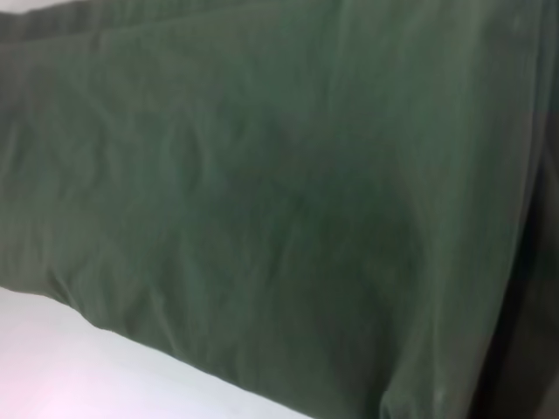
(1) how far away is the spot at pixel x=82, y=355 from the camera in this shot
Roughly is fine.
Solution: Roughly 31 cm
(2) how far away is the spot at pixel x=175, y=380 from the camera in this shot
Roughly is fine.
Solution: Roughly 27 cm
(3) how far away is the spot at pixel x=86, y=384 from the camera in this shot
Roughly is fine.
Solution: Roughly 30 cm
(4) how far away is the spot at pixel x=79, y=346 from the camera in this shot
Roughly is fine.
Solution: Roughly 31 cm
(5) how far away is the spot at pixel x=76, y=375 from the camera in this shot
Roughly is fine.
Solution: Roughly 31 cm
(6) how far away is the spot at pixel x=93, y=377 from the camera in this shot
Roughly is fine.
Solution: Roughly 30 cm
